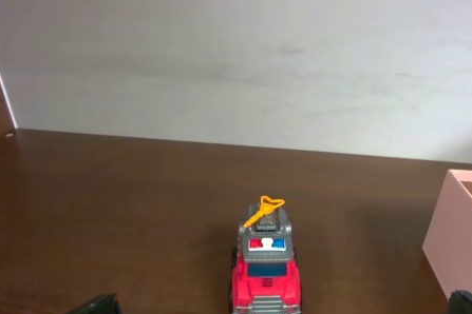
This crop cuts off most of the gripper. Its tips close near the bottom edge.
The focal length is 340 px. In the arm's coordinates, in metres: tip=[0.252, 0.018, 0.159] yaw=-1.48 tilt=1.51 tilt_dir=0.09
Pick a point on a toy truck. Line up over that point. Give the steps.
Toy truck: pixel (265, 299)
Going straight down, the gripper lands: below the image
Error right in the image ≈ -0.009 m
Error up in the image ≈ 0.132 m
Image right, in the arm's axes = (cos(yaw), sin(yaw)) = (cos(-1.48), sin(-1.48)) = (0.091, -0.996)
Image up, in the arm's axes = (-sin(yaw), cos(yaw)) = (0.996, 0.091)
Move = error right × image right + error up × image up = -0.009 × (0.091, -0.996) + 0.132 × (0.996, 0.091) = (0.131, 0.021) m
Target = tip + move = (0.252, 0.018) + (0.131, 0.021) = (0.383, 0.039) m
Distance to move = √(0.131² + 0.021²) = 0.133 m
Lined up already (within 0.02 m)? 0.133 ≥ 0.02, so no
